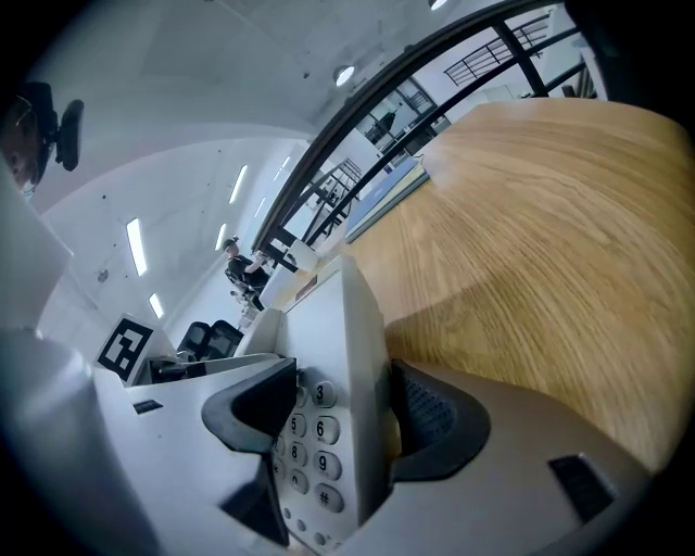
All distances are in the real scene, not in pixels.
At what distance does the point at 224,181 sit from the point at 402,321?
519.1cm

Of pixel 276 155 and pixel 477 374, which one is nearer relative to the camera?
pixel 477 374

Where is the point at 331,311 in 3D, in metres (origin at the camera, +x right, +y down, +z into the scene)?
(-0.008, 0.019, 0.099)

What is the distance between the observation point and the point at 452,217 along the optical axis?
0.15 meters

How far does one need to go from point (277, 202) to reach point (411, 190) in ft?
1.97

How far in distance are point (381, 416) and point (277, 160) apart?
5.39 metres

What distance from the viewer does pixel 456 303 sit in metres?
0.11

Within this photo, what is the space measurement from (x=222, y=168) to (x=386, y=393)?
4994mm

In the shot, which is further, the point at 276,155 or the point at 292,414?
the point at 276,155

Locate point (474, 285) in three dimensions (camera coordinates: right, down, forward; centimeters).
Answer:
(9.3, 0.4, 10.1)

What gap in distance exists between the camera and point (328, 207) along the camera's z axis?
69.08 inches

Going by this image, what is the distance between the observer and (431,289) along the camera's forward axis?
5.16 inches

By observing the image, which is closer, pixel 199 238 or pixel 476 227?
pixel 476 227

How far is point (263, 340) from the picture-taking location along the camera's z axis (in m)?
0.14

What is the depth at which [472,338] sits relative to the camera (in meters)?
0.08

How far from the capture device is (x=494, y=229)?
10.5cm

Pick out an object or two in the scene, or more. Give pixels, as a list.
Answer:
- keypad (304,434)

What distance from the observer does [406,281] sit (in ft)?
0.53
